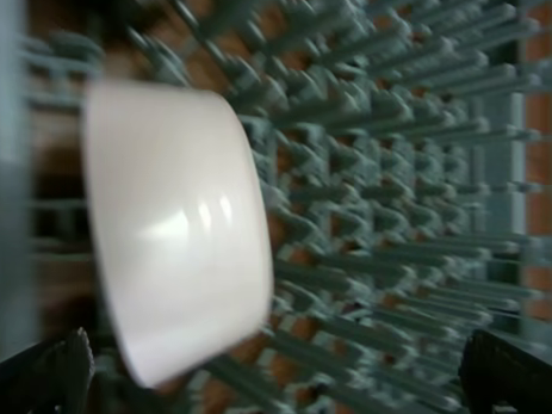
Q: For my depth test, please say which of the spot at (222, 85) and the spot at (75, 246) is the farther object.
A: the spot at (222, 85)
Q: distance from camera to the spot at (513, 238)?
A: 41.7 centimeters
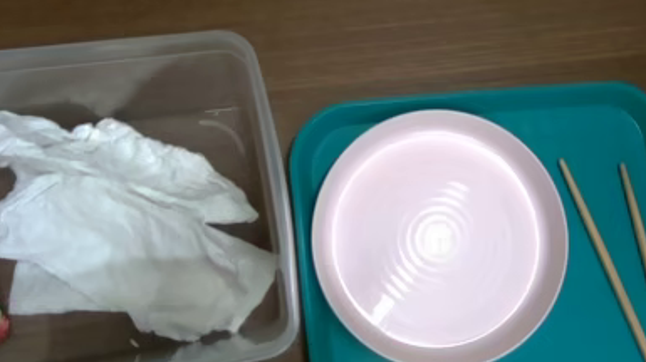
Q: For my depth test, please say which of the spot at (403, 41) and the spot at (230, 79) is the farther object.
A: the spot at (403, 41)
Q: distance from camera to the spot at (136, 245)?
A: 37.3 centimeters
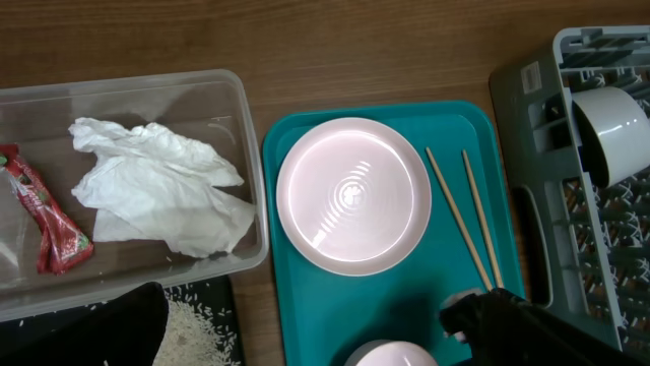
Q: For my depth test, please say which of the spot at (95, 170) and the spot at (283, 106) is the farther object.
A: the spot at (283, 106)
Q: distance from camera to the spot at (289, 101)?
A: 41.7 centimeters
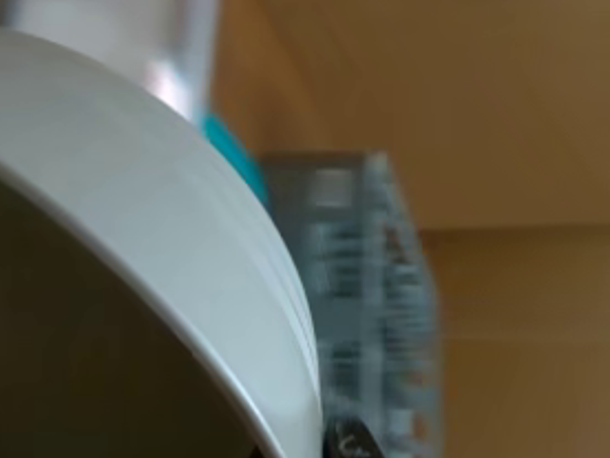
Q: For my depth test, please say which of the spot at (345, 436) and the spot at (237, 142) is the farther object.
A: the spot at (237, 142)
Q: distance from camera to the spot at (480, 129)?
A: 87.3 centimeters
